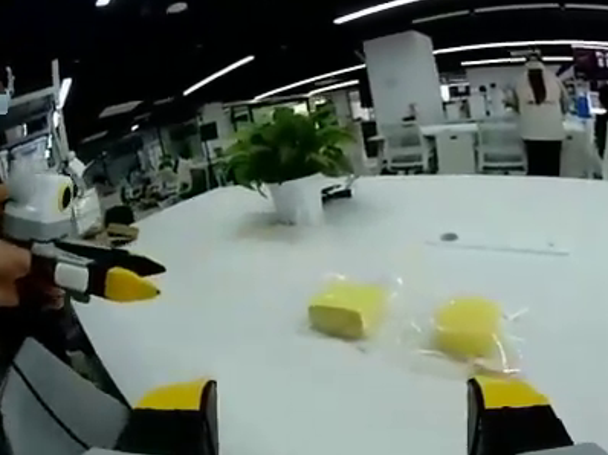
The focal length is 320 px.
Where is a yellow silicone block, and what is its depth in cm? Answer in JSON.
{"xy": [347, 309], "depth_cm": 40.4}
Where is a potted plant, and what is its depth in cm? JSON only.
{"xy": [283, 154], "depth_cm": 80.0}
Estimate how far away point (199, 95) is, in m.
5.509
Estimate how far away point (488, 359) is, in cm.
31.6
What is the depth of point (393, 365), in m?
0.348
